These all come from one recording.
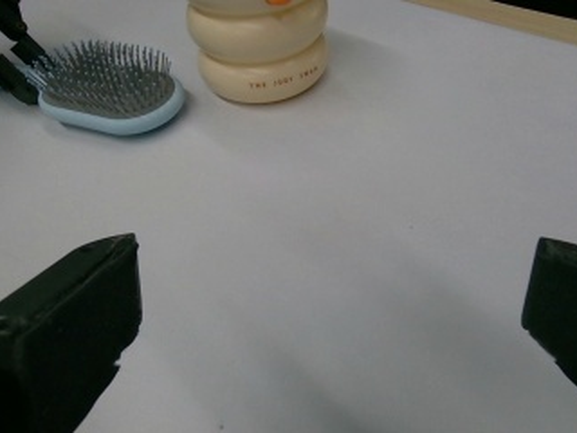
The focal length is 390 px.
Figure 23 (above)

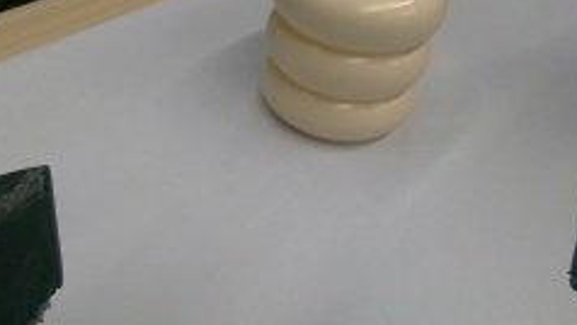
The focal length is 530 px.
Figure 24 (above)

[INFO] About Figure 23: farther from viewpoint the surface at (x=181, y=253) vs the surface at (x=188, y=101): the surface at (x=188, y=101)
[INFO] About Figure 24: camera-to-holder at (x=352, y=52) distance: 29 centimeters
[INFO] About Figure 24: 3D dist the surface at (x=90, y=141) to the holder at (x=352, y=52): 16 centimeters
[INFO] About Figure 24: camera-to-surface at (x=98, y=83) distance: 35 centimeters
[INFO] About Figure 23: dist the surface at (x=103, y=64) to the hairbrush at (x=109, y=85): 3 centimeters
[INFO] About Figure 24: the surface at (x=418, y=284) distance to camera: 27 centimeters
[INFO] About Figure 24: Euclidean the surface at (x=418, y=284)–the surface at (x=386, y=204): 5 centimeters
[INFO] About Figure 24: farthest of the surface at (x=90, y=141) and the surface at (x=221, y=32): the surface at (x=221, y=32)
